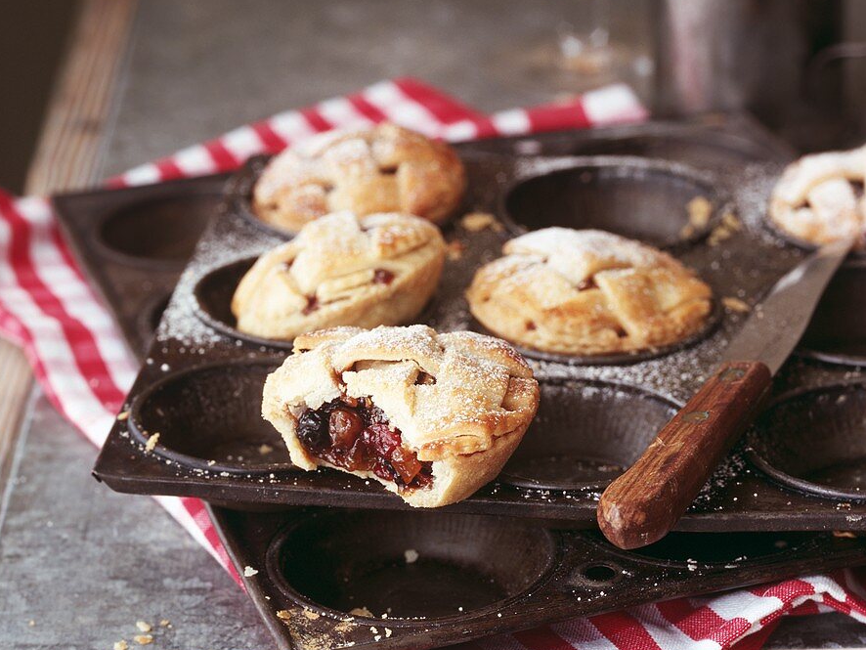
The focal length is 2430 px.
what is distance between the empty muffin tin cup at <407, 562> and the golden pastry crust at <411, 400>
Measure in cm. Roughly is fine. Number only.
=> 6
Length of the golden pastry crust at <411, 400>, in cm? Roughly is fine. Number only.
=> 7
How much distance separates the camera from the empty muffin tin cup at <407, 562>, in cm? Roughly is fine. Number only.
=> 64
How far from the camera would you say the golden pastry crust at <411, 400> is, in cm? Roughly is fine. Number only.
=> 61
